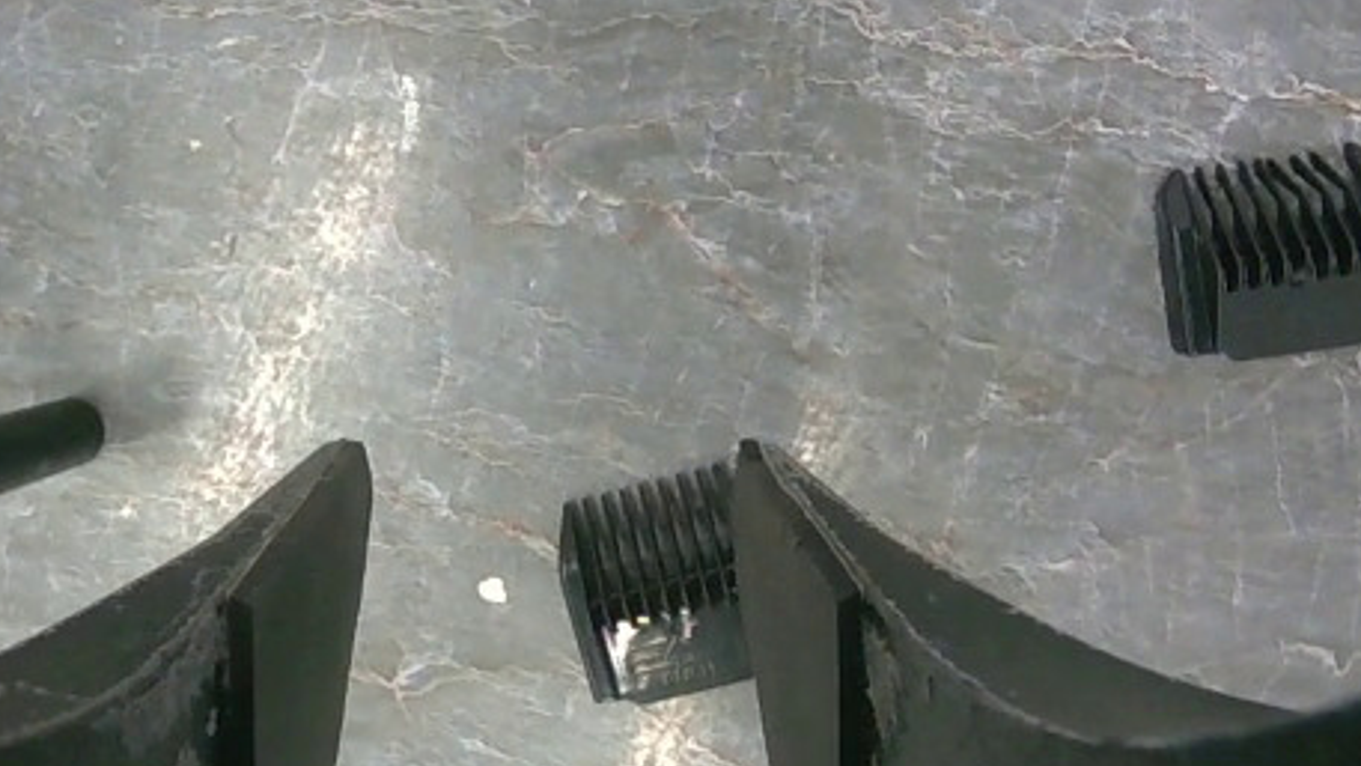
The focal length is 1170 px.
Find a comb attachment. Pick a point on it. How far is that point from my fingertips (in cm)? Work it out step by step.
Where the fingertips would meet: at (551, 473), depth ~ 14.9 cm
Comb attachment: at (647, 594), depth ~ 27.7 cm
Forward = object depth - fingertip depth = 27.7 - 14.9 = 12.8 cm
Right of the fingertips ~ 2.1 cm
Down from the fingertips ~ 4.7 cm
Total distance = sqrt(forward**2 + right**2 + down**2) = sqrt(12.8**2 + 2.1**2 + 4.7**2) = 13.8 cm
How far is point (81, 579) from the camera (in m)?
0.31
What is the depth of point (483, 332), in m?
0.29
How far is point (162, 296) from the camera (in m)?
0.30
